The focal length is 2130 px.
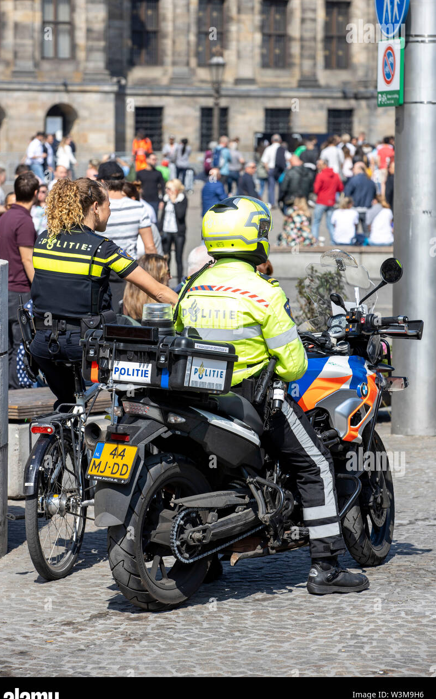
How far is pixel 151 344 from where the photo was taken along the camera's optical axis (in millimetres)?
8585

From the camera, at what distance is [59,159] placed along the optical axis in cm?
5395

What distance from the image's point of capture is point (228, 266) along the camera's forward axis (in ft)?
30.1

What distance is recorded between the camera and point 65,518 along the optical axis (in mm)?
10150

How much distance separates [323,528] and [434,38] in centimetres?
712

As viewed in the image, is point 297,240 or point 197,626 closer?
point 197,626

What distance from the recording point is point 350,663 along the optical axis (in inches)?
307

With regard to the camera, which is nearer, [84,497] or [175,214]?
[84,497]

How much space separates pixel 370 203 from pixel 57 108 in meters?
38.1

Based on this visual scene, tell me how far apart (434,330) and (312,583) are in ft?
22.1

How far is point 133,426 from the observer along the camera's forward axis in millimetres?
8661

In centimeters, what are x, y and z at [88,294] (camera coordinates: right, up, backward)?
(-63, 27, -1034)

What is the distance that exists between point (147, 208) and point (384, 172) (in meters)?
24.3

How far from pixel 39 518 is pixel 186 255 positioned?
26628mm

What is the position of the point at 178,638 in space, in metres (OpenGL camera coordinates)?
(-0.15, -1.13, -8.33)

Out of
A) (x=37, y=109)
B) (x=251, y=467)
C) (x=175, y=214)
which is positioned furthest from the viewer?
(x=37, y=109)

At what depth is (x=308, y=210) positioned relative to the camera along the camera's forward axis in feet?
110

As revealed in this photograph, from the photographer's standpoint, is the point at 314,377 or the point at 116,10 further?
the point at 116,10

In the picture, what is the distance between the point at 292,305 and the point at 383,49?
5975mm

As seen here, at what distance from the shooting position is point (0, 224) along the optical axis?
15.7 m

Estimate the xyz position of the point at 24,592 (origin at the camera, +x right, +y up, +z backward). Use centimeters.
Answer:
(-87, -110, -963)

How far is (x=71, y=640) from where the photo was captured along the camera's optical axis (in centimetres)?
835

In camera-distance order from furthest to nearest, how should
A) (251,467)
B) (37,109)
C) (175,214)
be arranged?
(37,109) → (175,214) → (251,467)
